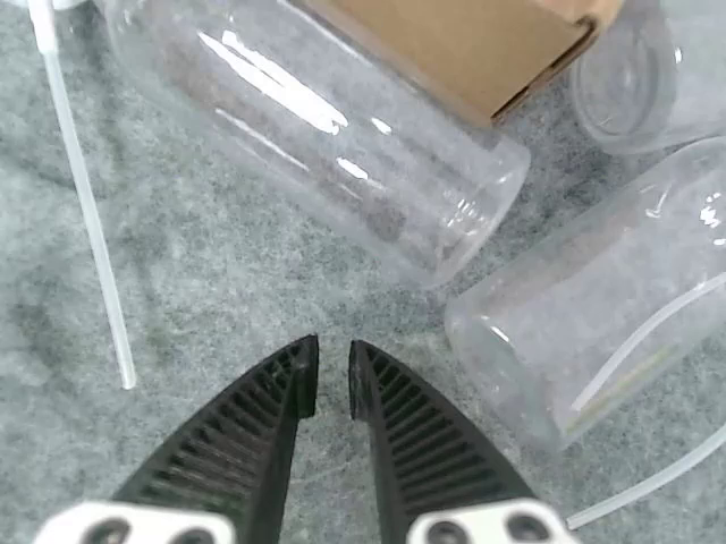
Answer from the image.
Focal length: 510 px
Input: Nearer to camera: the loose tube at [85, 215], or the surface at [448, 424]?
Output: The surface at [448, 424]
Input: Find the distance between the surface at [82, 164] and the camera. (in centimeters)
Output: About 13 centimeters
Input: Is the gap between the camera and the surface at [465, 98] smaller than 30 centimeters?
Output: Yes
